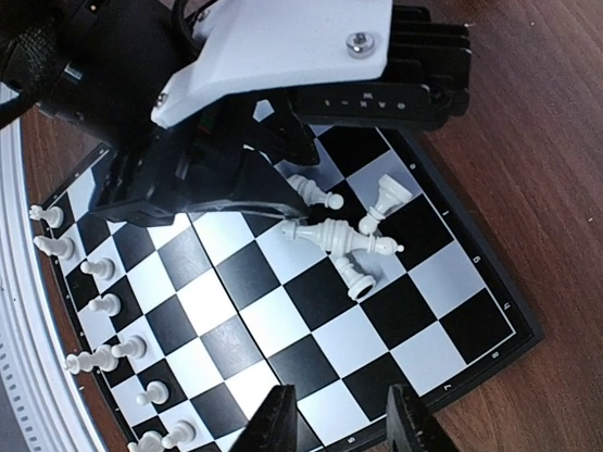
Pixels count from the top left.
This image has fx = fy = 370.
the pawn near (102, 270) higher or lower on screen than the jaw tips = higher
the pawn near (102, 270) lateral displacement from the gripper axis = 16.5 cm to the left
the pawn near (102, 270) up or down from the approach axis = down
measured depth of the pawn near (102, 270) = 22.0 cm
